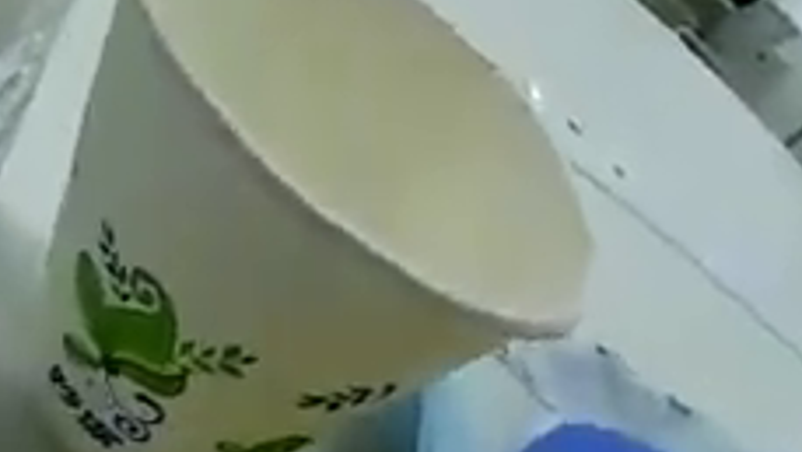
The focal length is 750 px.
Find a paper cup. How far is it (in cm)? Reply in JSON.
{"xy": [316, 208], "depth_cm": 7.0}
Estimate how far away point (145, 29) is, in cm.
7.3
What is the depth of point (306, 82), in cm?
11.7
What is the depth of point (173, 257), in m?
0.082
